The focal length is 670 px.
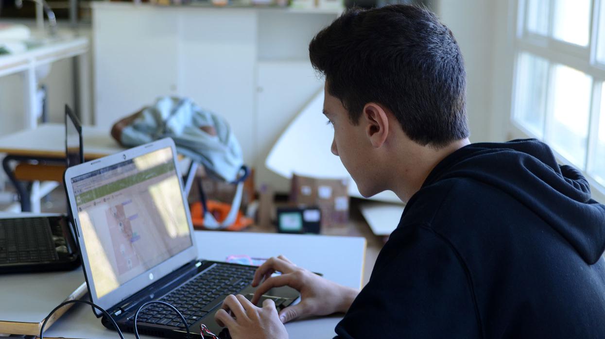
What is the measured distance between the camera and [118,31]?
4.59 meters

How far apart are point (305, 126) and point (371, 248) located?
1.19 metres

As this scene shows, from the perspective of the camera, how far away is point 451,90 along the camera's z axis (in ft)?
3.51

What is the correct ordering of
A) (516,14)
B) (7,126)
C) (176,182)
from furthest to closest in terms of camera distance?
1. (7,126)
2. (516,14)
3. (176,182)

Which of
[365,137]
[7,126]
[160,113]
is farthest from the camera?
[7,126]

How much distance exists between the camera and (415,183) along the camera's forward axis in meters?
1.08

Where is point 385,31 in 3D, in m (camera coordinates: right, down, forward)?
(0.13, -0.22, 1.05)

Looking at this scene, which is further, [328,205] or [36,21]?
[36,21]

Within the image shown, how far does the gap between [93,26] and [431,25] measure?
4.01m

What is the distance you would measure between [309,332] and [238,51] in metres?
3.63

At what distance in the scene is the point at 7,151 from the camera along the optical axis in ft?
9.43

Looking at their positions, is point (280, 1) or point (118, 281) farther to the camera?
point (280, 1)

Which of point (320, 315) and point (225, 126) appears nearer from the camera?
point (320, 315)

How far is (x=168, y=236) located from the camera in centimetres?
140

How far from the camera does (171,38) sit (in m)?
4.60

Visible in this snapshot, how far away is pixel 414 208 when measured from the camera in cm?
92

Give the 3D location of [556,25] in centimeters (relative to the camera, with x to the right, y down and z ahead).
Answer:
(125, -71, 329)

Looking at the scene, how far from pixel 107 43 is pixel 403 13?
3.86m

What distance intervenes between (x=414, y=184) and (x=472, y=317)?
10.7 inches

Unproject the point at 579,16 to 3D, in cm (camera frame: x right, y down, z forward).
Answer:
(123, -68, 298)

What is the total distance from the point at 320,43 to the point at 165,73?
3666 mm

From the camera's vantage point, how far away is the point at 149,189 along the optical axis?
53.8 inches

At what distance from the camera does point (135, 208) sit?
1.31m
